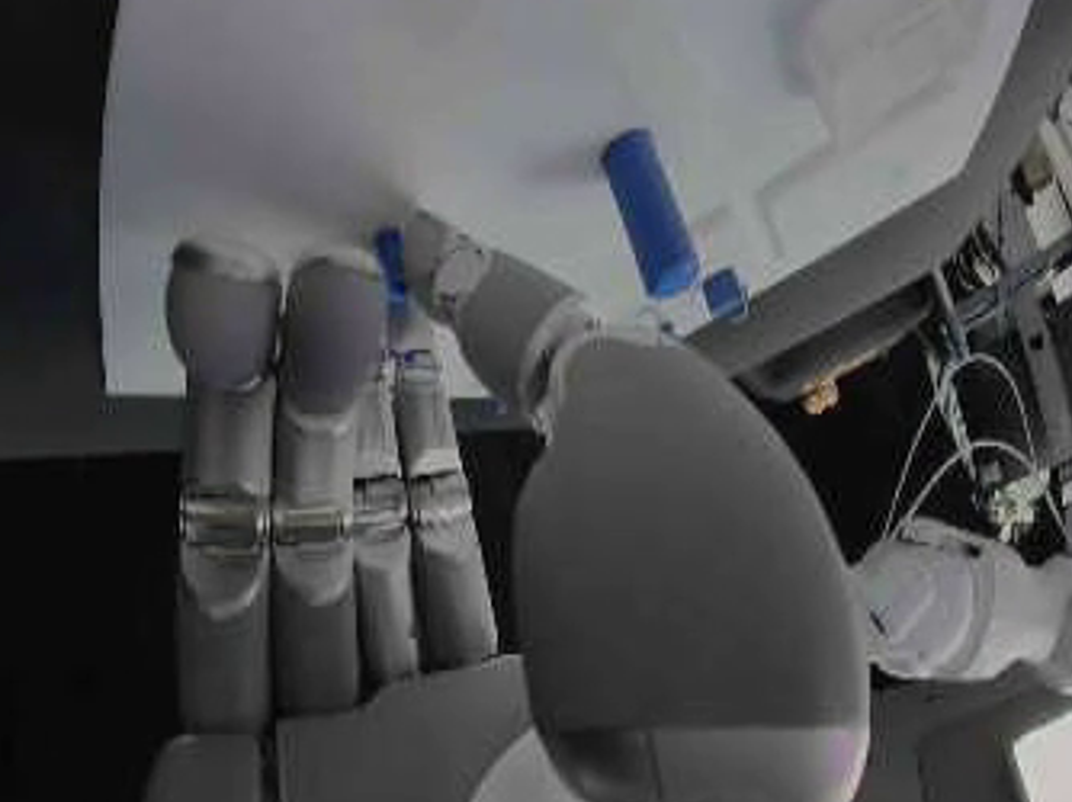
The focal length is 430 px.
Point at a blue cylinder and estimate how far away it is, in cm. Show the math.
Position in the image: (653, 222)
Edges: (623, 133), (678, 294)
Span in pixels = sqrt((678 - 623)**2 + (294 - 133)**2) = 170 px
Real span ~ 4.2 cm
Distance = focal length * real span / span in pixels = 430 * 4.2 / 170 = 10.6 cm
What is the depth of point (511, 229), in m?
0.160
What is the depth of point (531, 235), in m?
0.166
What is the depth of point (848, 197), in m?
0.192
